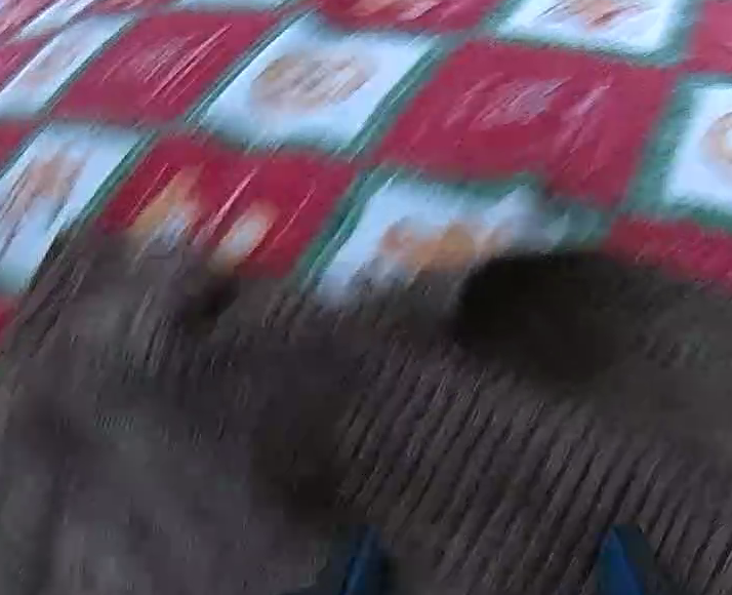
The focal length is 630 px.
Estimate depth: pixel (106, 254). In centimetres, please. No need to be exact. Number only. 20
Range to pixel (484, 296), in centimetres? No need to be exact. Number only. 14
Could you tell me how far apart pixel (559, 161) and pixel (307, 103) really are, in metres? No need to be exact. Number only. 0.11
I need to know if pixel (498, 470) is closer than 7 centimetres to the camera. no
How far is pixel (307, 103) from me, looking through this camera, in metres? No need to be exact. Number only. 0.25
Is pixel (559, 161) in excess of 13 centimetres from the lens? yes
